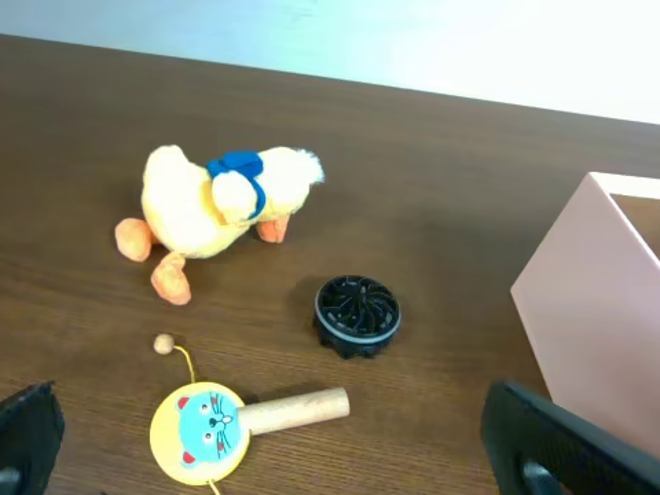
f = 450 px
Operator: How far off is the rattle from the hand's fingertips? Round it.
Robot: 14 centimeters.
Operator: Please say whether the yellow plush duck lies to the right of the robot's hand.
Robot: No.
Operator: From this vantage point, how far off is the yellow plush duck? Round it.
Robot: 28 centimeters.
